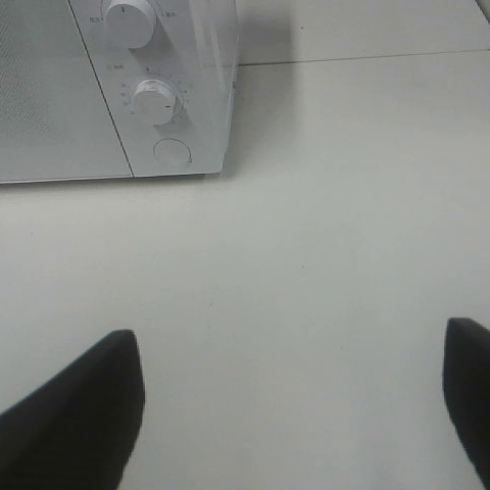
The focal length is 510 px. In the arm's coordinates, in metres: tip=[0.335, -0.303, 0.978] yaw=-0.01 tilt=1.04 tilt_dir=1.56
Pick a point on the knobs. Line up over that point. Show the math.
Knobs: at (153, 99)
Spot straight below the gripper: below the image
Error right in the image ≈ -0.107 m
Error up in the image ≈ 0.310 m
Image right, in the arm's axes = (cos(yaw), sin(yaw)) = (cos(-0.01), sin(-0.01)) = (1.000, -0.010)
Image up, in the arm's axes = (-sin(yaw), cos(yaw)) = (0.010, 1.000)
Move = error right × image right + error up × image up = -0.107 × (1.000, -0.010) + 0.310 × (0.010, 1.000) = (-0.104, 0.311) m
Target = tip + move = (0.335, -0.303) + (-0.104, 0.311) = (0.231, 0.008) m
Length of the move = √((-0.104)² + 0.311²) = 0.328 m
Already lined up (within 0.02 m)? 0.328 ≥ 0.02, so no
